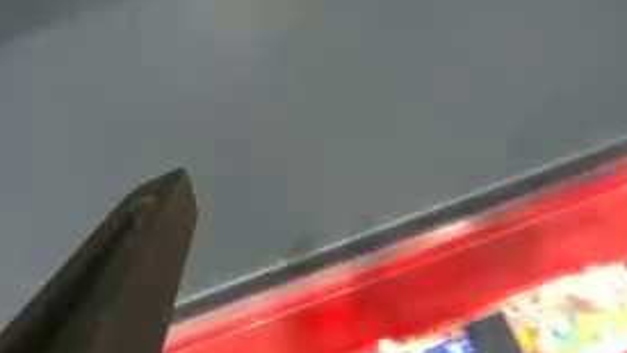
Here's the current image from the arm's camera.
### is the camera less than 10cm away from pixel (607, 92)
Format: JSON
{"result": false}

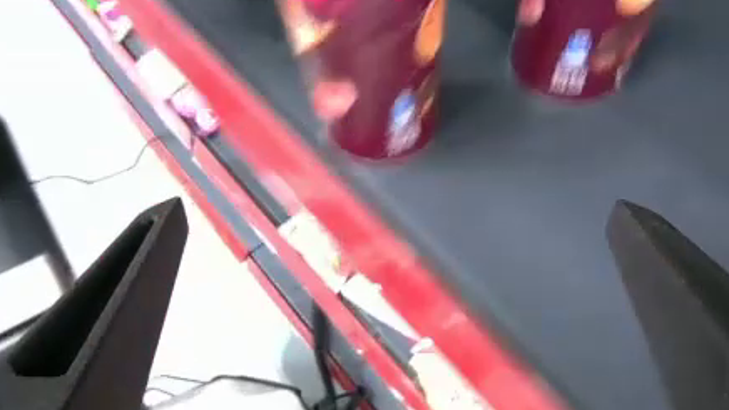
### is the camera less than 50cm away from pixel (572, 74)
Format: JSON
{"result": true}

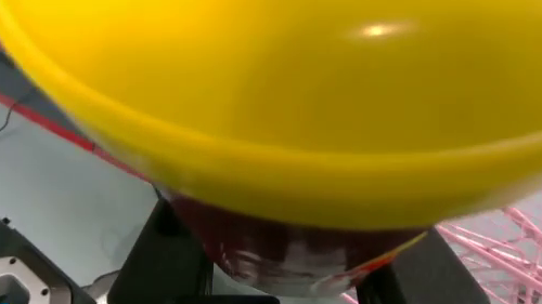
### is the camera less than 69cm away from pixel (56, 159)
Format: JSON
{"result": false}

